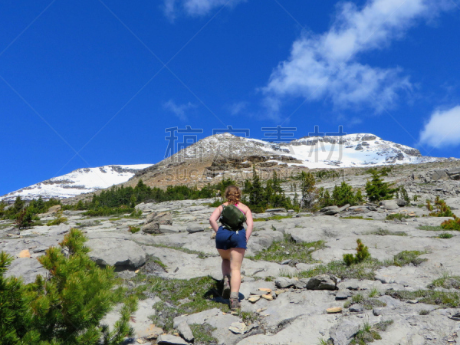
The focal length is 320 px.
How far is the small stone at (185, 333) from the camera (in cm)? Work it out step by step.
Opposite edges: (181, 321), (191, 342)
Actual size ≈ 34.4 cm
Size in the image = √((191 − 181)² + (342 − 321)²) = 23 px
Distance from the camera = focal length × actual size / size in the image = 320 × 34.4 / 23 = 478.6 cm
